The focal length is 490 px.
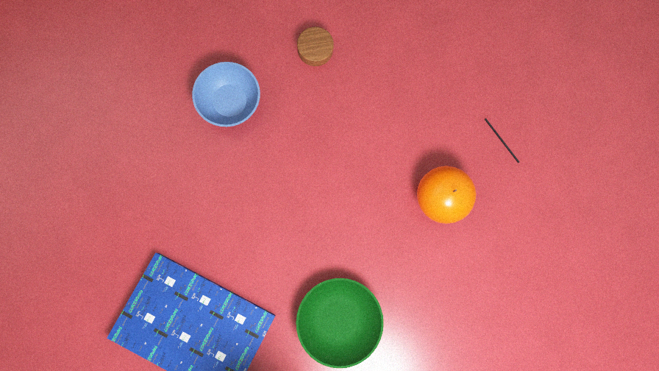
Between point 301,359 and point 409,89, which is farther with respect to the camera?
point 409,89

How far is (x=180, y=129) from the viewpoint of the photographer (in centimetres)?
72.7

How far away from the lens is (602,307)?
2.343ft

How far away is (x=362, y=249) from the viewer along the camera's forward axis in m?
0.712

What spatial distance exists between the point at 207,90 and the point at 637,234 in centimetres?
67.0

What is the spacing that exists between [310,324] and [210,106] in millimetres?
347

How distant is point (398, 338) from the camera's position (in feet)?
2.285

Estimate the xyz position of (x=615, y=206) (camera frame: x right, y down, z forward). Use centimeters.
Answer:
(42.8, 3.1, 73.6)

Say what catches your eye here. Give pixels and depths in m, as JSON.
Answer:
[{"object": "cylinder", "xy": [315, 46], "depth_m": 0.731}, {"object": "book", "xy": [189, 322], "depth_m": 0.674}, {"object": "bowl", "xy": [340, 323], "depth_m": 0.692}]

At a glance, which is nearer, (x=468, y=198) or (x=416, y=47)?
(x=468, y=198)

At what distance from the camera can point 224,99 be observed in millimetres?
732

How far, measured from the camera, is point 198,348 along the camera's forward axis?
2.196 feet

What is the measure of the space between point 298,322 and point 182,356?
165mm

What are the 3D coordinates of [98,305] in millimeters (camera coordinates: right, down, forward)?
(-322, 167, 687)

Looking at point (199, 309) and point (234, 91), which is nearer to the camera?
point (199, 309)

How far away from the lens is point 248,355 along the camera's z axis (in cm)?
67.1

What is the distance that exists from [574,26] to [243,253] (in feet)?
2.031

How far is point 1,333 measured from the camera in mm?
676
